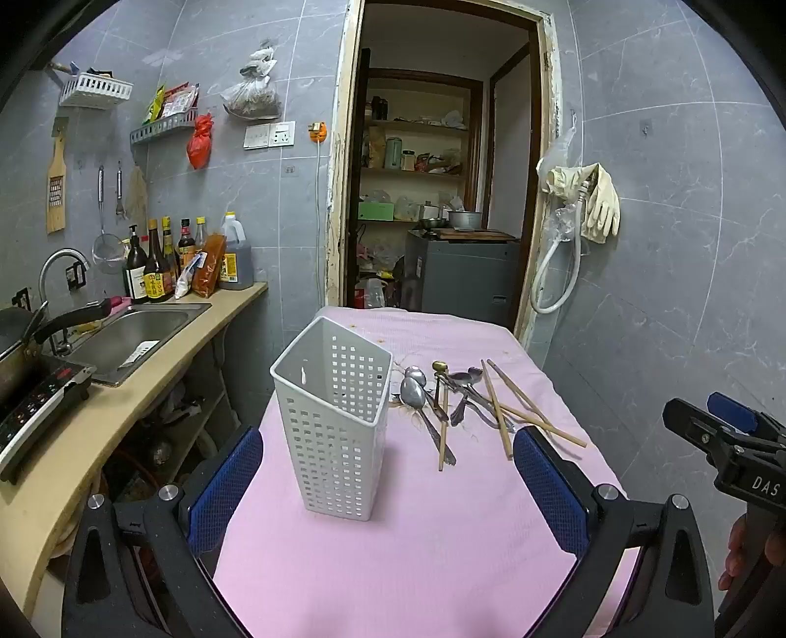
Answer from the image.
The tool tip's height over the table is 7.4 inches.
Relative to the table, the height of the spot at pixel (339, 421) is 5.4 inches.
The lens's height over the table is 11.0 inches.
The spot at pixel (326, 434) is 4.8 inches above the table.
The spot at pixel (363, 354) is 5.1 inches above the table.
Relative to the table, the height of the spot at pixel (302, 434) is 4.5 inches.
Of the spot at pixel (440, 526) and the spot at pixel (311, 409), the spot at pixel (311, 409) is higher.
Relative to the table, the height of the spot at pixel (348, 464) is 3.6 inches.
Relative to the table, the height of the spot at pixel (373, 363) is 4.8 inches.
